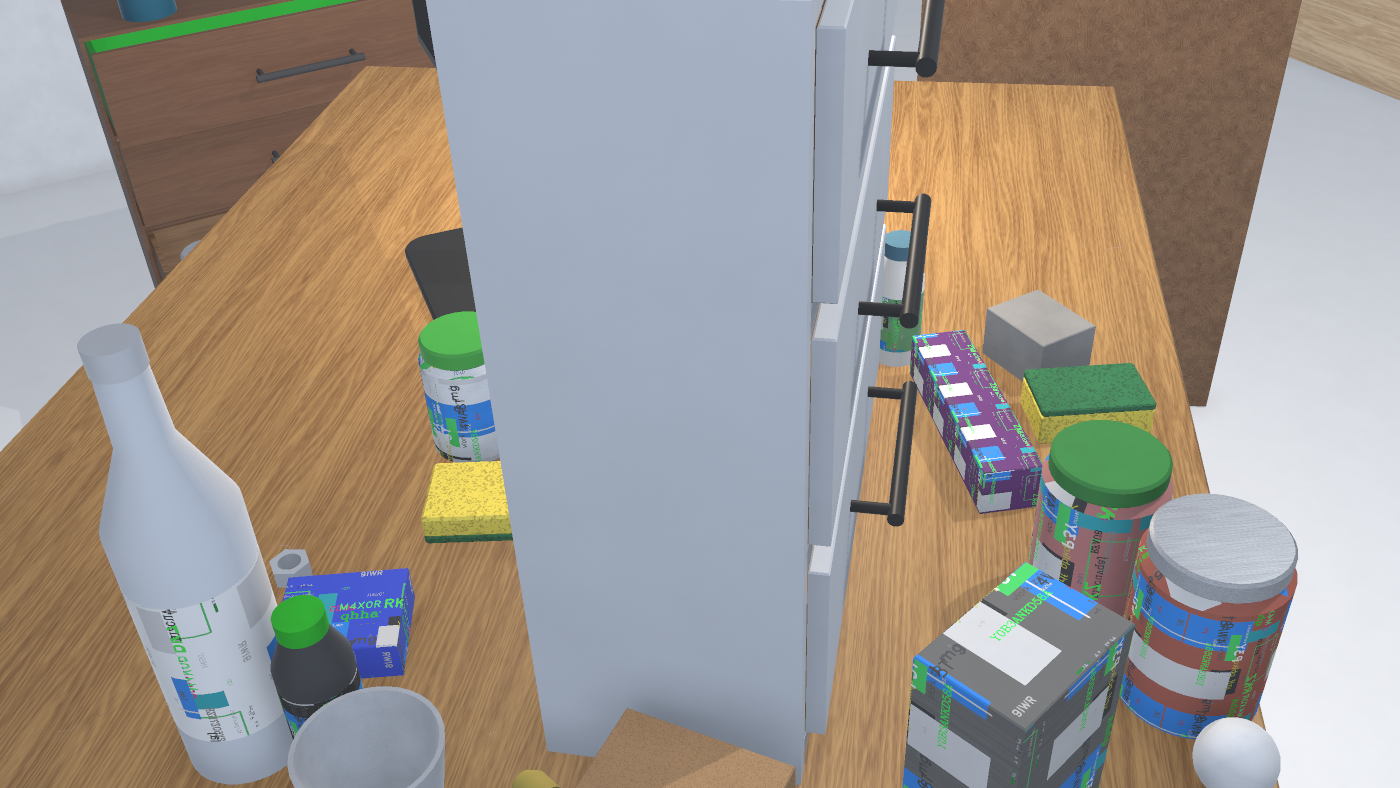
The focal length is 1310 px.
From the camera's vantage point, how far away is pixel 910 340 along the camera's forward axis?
112.1 centimetres

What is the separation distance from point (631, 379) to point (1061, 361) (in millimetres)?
570

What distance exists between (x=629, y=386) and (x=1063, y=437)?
1.135ft

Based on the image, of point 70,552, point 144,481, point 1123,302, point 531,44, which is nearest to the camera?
point 531,44

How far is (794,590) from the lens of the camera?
0.690m

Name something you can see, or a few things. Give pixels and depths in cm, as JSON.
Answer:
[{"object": "sponge", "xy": [1085, 397], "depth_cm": 103.2}, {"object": "ball", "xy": [1236, 755], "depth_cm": 73.8}]

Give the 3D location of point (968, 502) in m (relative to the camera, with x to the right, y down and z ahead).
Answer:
(0.203, 0.082, 0.986)

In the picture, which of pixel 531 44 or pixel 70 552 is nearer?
pixel 531 44

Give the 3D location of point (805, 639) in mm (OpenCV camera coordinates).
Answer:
(59, 137, 729)

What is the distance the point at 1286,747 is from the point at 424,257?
122.1 cm

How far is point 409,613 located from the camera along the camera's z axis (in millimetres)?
900

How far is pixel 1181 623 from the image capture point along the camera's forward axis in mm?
748

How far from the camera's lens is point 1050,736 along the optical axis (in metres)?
0.654

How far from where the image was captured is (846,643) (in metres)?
0.875

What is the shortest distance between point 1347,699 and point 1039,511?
110.4 cm

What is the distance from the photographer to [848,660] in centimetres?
86.3

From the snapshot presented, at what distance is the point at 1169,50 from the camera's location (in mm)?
1883

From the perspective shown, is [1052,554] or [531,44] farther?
[1052,554]
